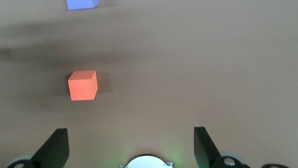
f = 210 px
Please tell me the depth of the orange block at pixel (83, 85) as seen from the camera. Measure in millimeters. 557 mm
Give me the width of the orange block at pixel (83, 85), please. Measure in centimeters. 7.6 cm
